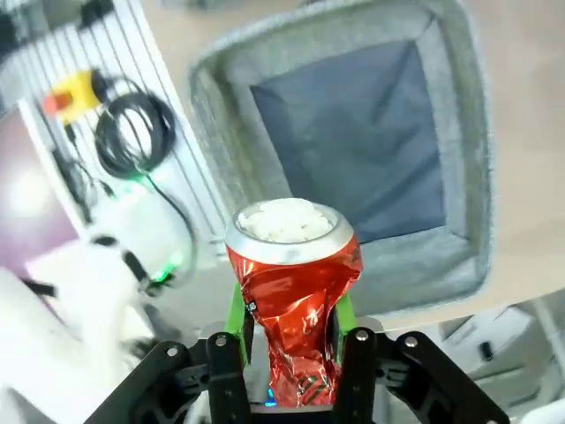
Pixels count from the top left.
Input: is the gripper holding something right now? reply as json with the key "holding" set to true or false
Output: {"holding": true}
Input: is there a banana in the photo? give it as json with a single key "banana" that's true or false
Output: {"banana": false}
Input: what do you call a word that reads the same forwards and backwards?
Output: it's called a palindrome.
Input: How much distance separates the camera from the spot at pixel 485,246? No need to be exact. Use a full sentence.
Output: Along the camera's viewing axis, the spot at pixel 485,246 is 26 cm out.
Input: camera-to-spot at pixel 53,141 minus camera-to-spot at pixel 269,28? No need to be exact. Use a full sentence.
Output: How much farther the spot at pixel 53,141 is than the spot at pixel 269,28 from the camera: 32 cm.
Input: Depth of the red can @ 293,292 from the viewer? No need to be exact. Use a full sentence.
Output: The camera sees the red can @ 293,292 at a depth of 12 cm.
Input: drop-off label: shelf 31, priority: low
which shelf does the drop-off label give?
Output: the drop-off label gives shelf 31.
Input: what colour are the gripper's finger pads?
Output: bright green
